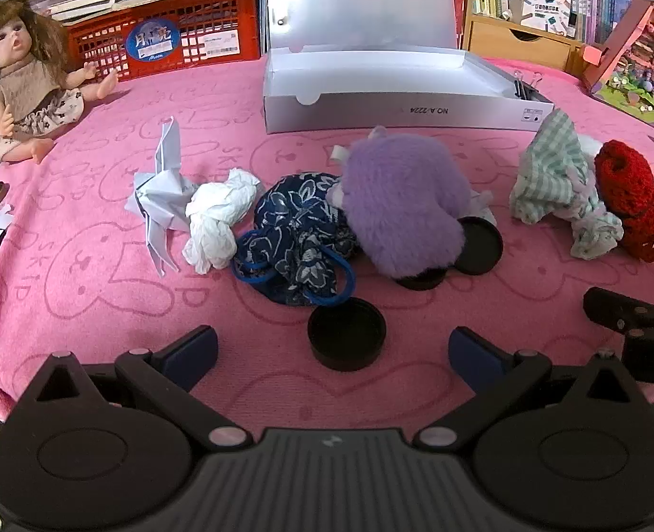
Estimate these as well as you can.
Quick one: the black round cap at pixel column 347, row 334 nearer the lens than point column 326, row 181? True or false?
true

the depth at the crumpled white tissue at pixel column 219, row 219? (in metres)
Depth: 0.173 metres.

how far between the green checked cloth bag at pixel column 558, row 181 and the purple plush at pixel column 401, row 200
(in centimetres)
That's roughly 10.1 centimetres.

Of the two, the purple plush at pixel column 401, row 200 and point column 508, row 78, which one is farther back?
Point column 508, row 78 is more distant.

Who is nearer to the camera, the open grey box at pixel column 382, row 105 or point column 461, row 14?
The open grey box at pixel column 382, row 105, I think.

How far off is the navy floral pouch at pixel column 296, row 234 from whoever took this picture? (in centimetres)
Approximately 16.4 centimetres.

